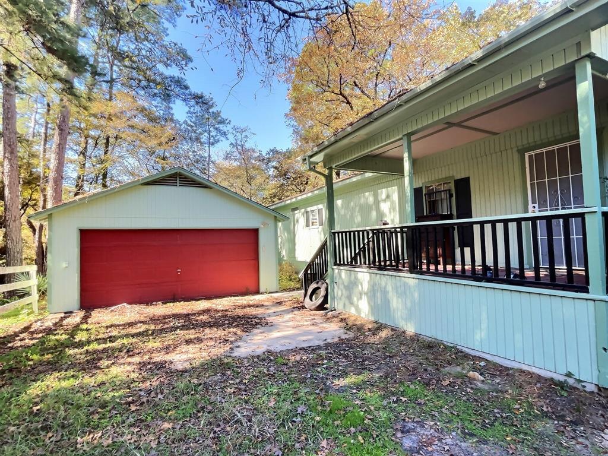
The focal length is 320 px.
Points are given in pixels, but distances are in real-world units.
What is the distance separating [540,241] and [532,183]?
3.21ft

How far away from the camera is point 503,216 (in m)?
3.56

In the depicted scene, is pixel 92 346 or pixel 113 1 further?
pixel 92 346

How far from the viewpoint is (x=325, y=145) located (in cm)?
644

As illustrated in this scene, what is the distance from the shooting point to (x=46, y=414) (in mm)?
2986

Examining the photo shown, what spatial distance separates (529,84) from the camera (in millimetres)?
3361

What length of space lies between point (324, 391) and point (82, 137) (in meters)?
17.2

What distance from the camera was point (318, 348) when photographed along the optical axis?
4.59m

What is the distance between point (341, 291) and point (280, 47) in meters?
4.63

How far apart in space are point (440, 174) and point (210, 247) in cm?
669

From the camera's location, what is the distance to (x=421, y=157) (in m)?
7.48

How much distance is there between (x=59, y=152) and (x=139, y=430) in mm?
12027

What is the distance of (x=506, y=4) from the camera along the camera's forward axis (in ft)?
36.0

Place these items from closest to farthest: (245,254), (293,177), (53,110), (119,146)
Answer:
(53,110) < (245,254) < (119,146) < (293,177)

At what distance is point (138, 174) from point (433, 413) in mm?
16077

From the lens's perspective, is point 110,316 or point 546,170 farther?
point 110,316

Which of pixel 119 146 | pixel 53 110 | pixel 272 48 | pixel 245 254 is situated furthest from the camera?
pixel 119 146

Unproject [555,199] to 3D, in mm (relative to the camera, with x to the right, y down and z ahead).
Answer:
(3952, -443, 5047)

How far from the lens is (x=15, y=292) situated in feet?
33.4

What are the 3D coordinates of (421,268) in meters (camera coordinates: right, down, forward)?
(1.76, 0.60, 4.80)

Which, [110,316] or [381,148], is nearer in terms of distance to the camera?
[381,148]

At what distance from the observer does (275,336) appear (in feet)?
17.5

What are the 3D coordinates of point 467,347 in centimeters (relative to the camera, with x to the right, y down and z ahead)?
(203, 147, 398)
